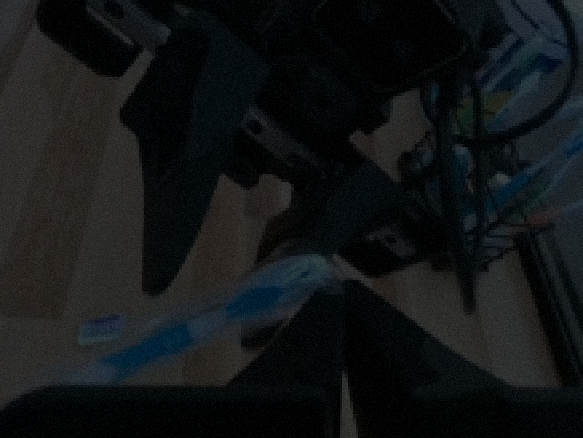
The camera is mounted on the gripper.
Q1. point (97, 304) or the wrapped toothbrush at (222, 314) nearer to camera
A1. the wrapped toothbrush at (222, 314)

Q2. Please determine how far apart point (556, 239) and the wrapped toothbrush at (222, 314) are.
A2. 249.4 cm

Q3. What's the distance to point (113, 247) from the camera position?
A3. 35.0 cm

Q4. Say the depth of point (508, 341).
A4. 46.3 cm

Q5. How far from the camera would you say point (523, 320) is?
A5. 48.9 cm

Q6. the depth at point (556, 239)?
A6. 218.9 cm

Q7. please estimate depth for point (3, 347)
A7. 28.7 cm

